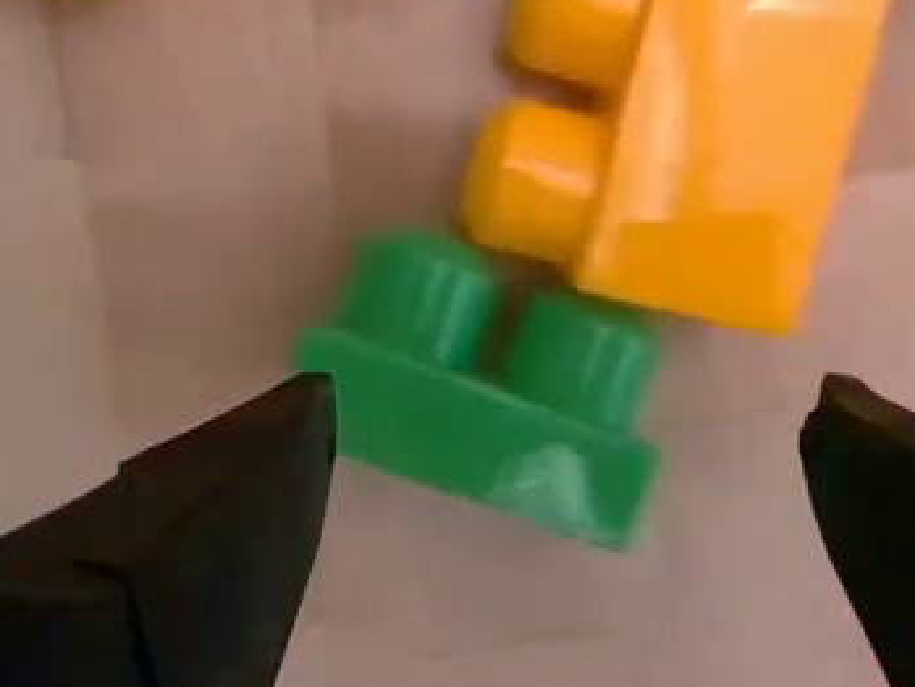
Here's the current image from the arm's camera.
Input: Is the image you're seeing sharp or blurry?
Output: It is rather blurry, with soft edges on the objects.
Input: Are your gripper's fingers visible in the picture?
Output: Yes, dark gripper fingers are visible at the lower left and right edges.
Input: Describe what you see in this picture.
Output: Two dark gripper fingers reach in on either side of a green toy block with two round studs, with a yellow-orange studded block just above it on a pale surface.
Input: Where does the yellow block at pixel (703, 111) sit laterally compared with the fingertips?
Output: Right 1.0 in
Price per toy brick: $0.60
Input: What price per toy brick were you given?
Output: The price given is $0.60 per toy brick.
